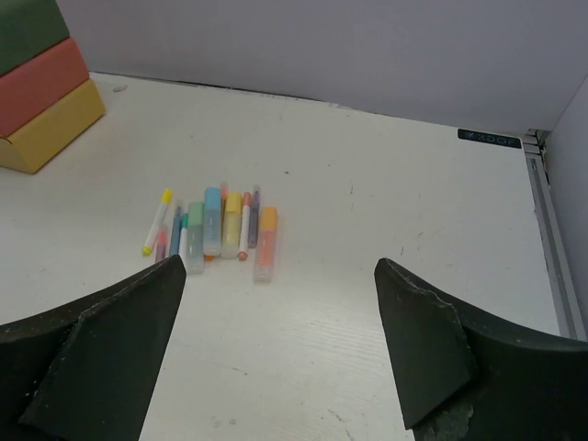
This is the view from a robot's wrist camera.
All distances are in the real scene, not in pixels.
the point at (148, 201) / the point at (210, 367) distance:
29.1 centimeters.
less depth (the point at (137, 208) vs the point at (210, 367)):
The point at (210, 367).
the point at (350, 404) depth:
36.5 centimeters.
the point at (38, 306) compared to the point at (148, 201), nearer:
The point at (38, 306).
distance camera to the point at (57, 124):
61.3 centimeters.
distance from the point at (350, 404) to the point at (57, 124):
63.7 centimeters.
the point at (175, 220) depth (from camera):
52.3 centimeters.
